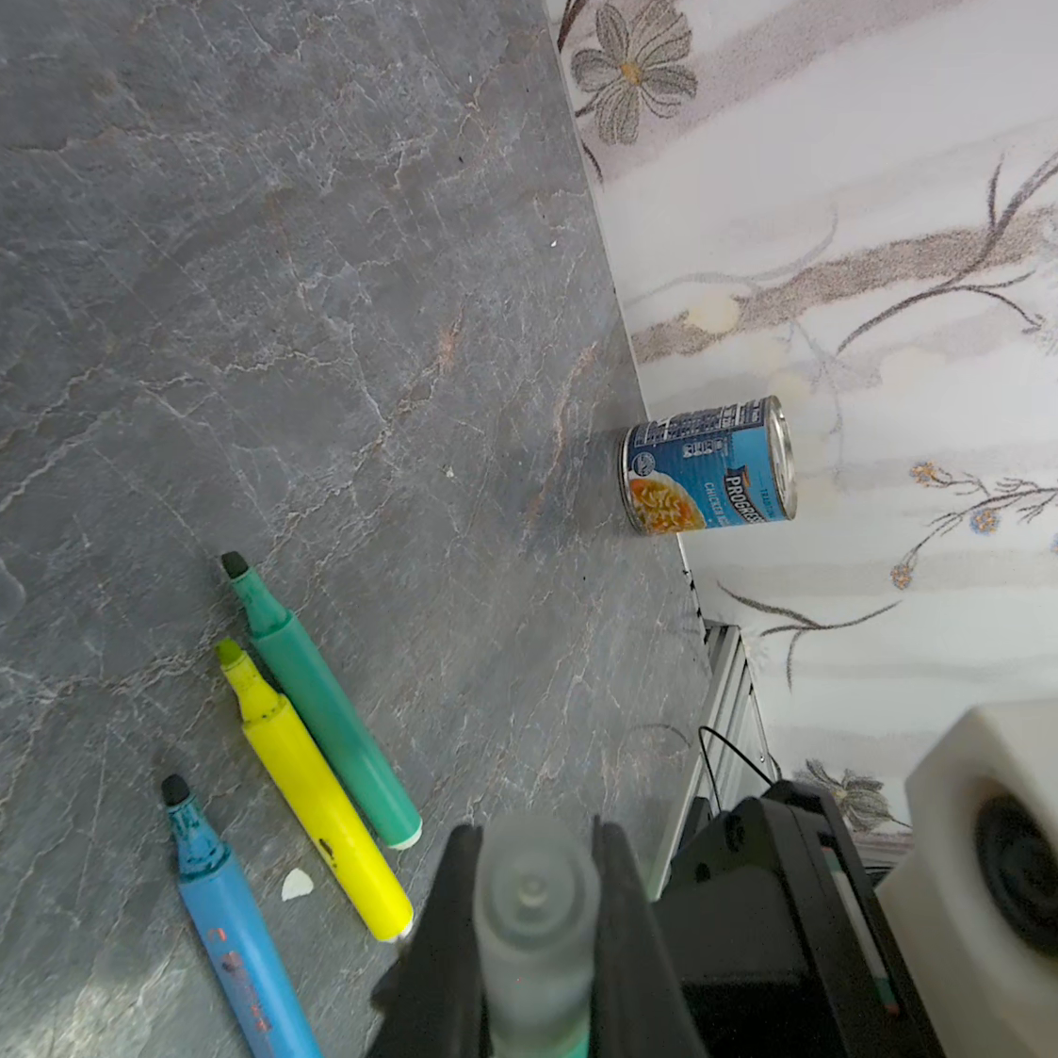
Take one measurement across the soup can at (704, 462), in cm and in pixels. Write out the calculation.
True span ≈ 7.9 cm
Edge pixels: (698, 410), (713, 527)
Apparent span = √((713 − 698)² + (527 − 410)²) = 118 px
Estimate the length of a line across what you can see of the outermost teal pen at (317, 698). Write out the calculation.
True span ≈ 12.1 cm
Edge pixels: (225, 553), (411, 845)
Apparent span = √((411 − 225)² + (845 − 553)²) = 346 px
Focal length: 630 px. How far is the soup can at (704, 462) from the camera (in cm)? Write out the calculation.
Depth = focal length × true span / apparent span = 630 × 7.9 / 118 = 42.2 cm
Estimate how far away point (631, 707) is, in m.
0.445
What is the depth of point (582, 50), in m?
0.547
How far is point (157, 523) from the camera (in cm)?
18.2
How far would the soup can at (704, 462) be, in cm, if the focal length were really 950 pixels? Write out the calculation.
Depth = focal length × true span / apparent span = 950 × 7.9 / 118 = 63.6 cm
